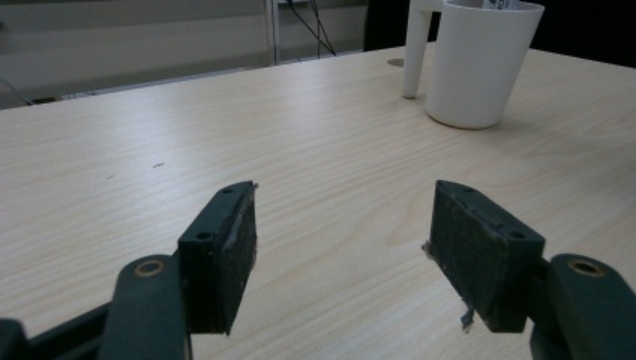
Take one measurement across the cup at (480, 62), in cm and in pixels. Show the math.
Physical size ≈ 6.9 cm
Endpoints: (435, 55), (519, 69)
Size in pixels = sqrt((519 - 435)^2 + (69 - 55)^2) = 85 px
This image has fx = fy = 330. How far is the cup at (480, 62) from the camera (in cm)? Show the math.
Depth = focal length * physical size / size in pixels = 330 * 6.9 / 85 = 26.8 cm
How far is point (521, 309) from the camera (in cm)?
7.2
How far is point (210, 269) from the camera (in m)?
0.068
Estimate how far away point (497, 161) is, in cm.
25.0
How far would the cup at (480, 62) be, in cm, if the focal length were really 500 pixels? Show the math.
Depth = focal length * physical size / size in pixels = 500 * 6.9 / 85 = 40.6 cm
